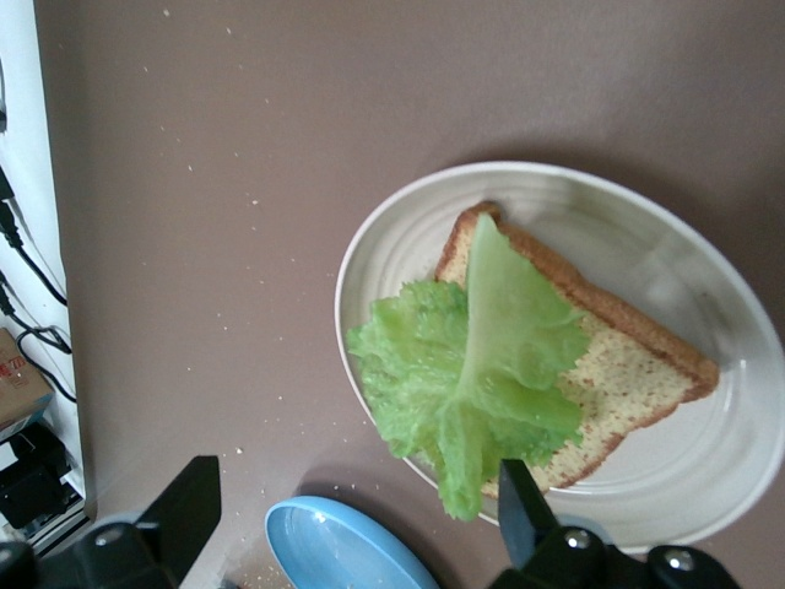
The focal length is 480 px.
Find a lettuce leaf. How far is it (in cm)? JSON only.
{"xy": [475, 349], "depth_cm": 17.5}
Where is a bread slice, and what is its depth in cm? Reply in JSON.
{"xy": [639, 371], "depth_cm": 18.4}
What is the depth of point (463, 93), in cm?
19.7
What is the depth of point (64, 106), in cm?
36.1
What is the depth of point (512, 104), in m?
0.189
